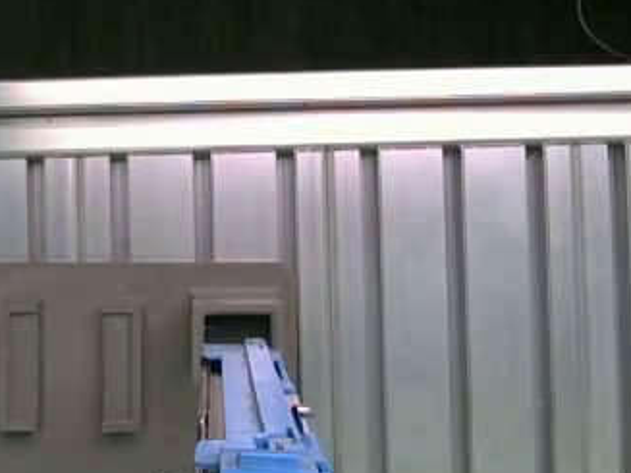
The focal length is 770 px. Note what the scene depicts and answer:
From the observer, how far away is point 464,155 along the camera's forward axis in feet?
1.23

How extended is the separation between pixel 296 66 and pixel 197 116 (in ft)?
2.77

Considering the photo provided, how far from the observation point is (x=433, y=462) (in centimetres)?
37.8

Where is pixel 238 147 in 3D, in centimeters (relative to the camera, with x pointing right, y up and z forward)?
(-3.7, 4.2, 36.1)

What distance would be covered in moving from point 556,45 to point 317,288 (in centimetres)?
99.5

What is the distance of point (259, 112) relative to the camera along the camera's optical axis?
362mm

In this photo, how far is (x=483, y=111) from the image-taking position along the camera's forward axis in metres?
0.38

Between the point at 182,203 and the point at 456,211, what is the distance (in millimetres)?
131

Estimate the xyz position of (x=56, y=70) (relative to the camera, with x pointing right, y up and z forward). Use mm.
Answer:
(-398, 256, 1124)

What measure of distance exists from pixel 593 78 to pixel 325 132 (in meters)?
0.13

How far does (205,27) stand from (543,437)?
915 millimetres

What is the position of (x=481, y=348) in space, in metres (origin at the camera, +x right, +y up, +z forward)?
(0.077, -0.052, 0.380)

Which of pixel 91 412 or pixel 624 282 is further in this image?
pixel 624 282

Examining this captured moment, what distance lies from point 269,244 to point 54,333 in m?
0.11

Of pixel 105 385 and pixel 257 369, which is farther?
pixel 105 385

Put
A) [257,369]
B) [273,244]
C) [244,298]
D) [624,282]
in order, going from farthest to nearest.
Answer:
[624,282] > [273,244] > [244,298] > [257,369]

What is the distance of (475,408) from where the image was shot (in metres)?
0.38

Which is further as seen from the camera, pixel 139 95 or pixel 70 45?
pixel 70 45

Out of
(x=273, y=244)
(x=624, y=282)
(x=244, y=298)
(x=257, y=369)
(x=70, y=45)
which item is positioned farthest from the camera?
(x=70, y=45)

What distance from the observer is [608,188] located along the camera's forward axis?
0.39m

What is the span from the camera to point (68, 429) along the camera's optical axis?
34.6cm

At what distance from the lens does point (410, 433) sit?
1.235 ft

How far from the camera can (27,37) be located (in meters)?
1.11
